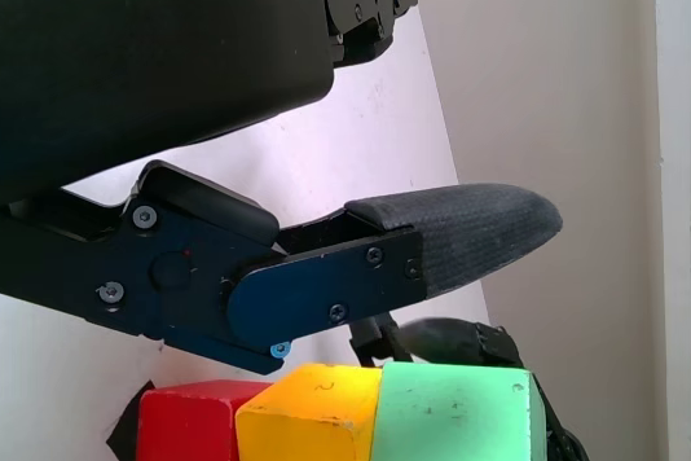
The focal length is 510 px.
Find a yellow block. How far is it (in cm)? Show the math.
Position in the image: (304, 431)
Edge pixels: (240, 449), (370, 441)
Apparent size = √((370 - 240)² + (449 - 441)²) = 130 px
Actual size ≈ 4.6 cm
Depth = focal length · actual size / apparent size = 510 · 4.6 / 130 = 18.0 cm
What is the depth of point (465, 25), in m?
0.558
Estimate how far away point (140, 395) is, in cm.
19.8
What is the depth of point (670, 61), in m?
0.459
